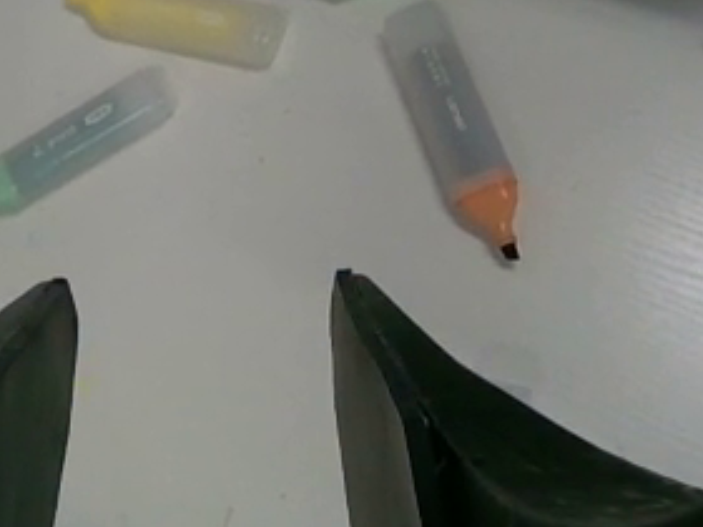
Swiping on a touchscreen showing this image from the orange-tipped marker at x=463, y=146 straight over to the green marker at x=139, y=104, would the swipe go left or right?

Left.

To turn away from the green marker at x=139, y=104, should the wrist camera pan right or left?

Right.

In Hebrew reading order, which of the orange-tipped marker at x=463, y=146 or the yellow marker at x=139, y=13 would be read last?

The yellow marker.

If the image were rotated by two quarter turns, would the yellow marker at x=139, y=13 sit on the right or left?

Right.

